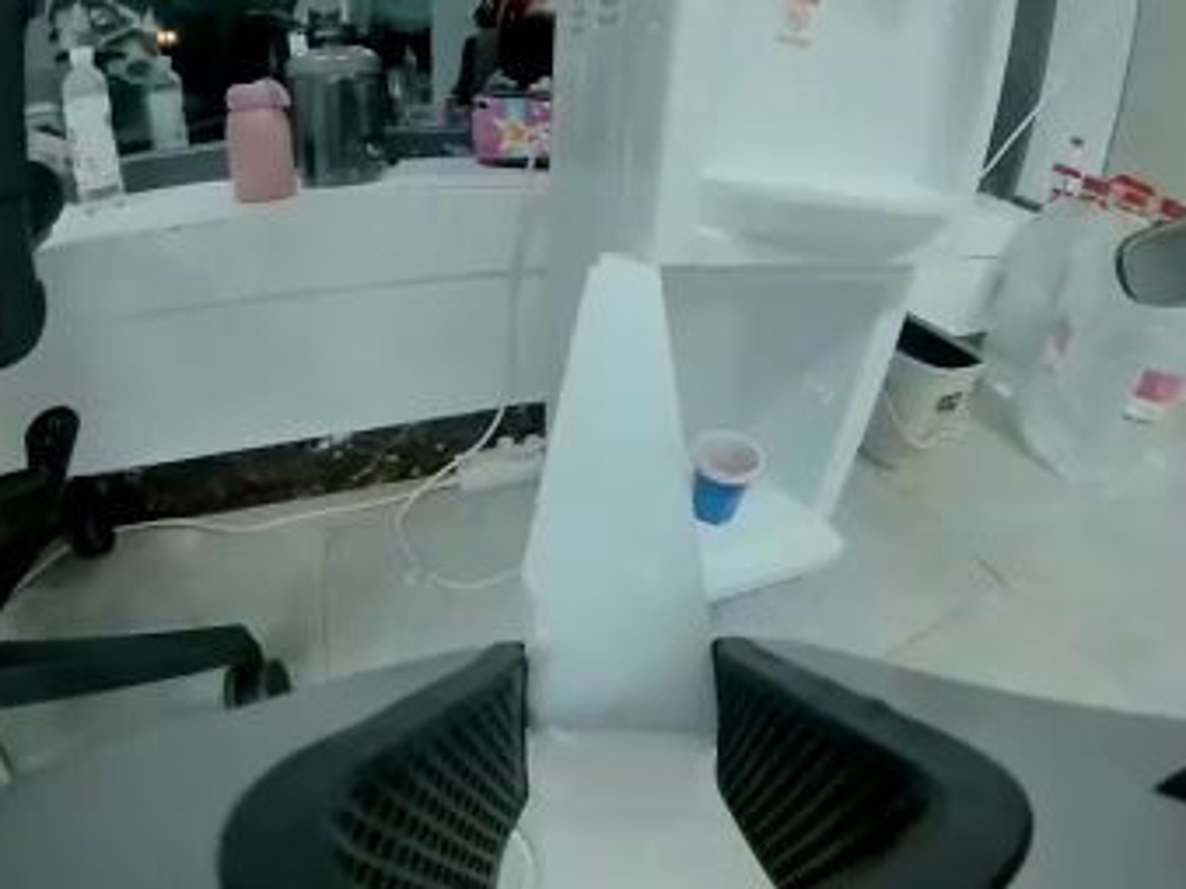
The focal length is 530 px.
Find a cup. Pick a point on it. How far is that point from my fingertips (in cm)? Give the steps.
Where the fingertips would meet: pixel (643, 631), depth ≈ 11.0 cm
Cup: pixel (725, 463), depth ≈ 54.6 cm
Ahead = object depth - fingertip depth = 54.6 - 11.0 = 43.6 cm
Right of the fingertips ≈ 11.7 cm
Down from the fingertips ≈ 2.6 cm
Distance = √(ahead² + right² + down²) = √(43.6² + 11.7² + 2.6²) = 45.2 cm
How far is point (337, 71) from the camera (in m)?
0.538
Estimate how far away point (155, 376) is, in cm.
49.4
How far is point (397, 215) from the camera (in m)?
0.531
